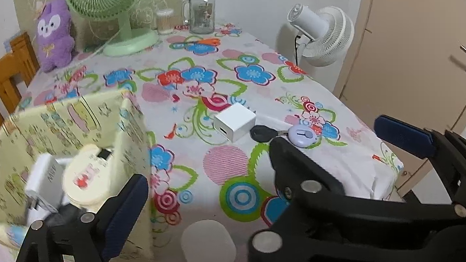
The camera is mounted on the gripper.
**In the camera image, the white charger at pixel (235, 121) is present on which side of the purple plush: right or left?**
right

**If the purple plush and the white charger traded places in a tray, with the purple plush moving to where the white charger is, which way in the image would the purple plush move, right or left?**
right

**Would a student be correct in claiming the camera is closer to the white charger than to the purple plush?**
yes

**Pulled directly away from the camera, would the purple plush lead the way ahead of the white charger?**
yes

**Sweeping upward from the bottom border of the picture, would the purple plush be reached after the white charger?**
yes

